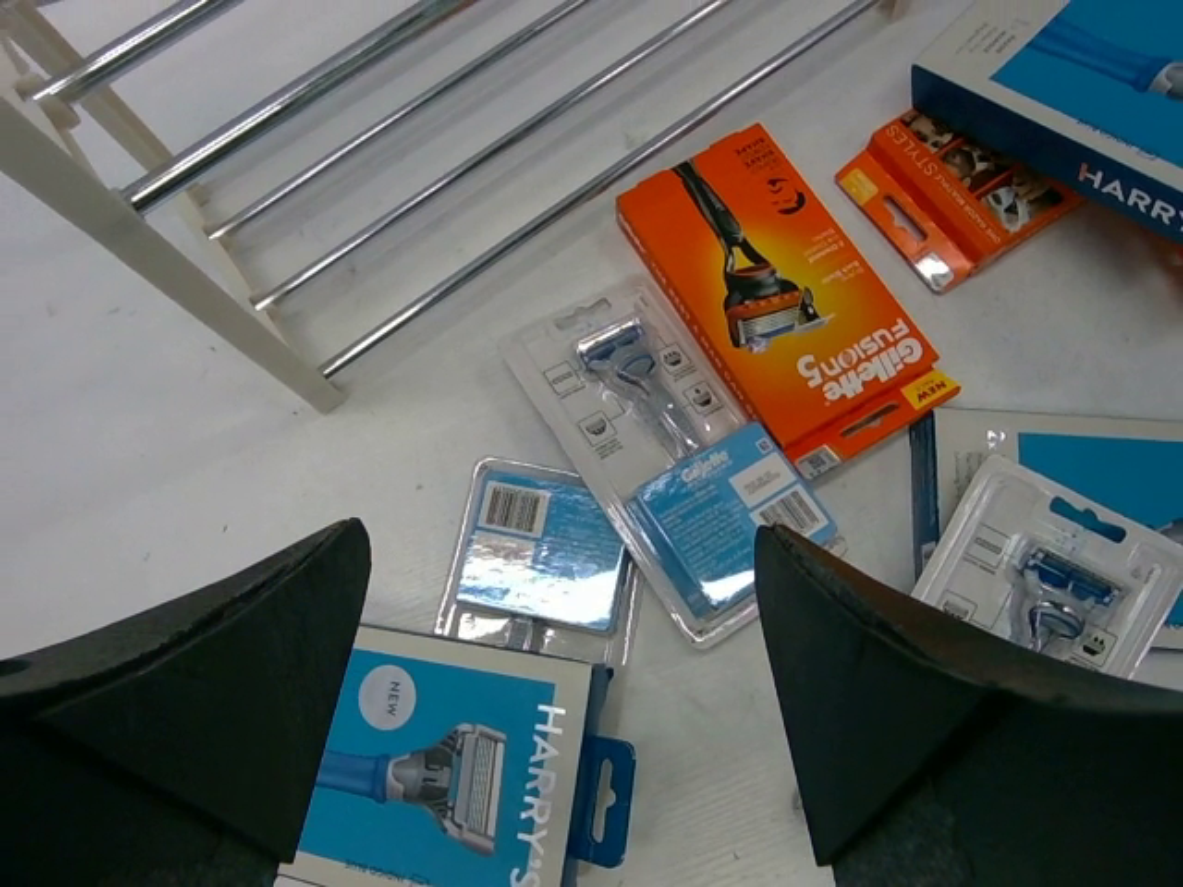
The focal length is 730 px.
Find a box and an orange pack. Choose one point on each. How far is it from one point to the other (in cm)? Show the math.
Box: at (1069, 87), depth ~ 37.9 cm
Orange pack: at (819, 352), depth ~ 38.7 cm
Difference across the image ~ 19.1 cm
Depth difference = 38.7 - 37.9 = 0.8 cm
Straight-line distance = sqrt(difference across the image**2 + depth difference**2) = sqrt(19.1**2 + 0.8**2) = 19.1 cm
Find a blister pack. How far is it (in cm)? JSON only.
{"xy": [688, 475], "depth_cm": 36.2}
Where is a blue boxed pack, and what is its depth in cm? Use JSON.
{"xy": [463, 765], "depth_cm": 31.5}
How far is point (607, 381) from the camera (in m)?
0.391
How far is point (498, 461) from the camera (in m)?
0.405
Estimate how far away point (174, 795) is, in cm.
7.9
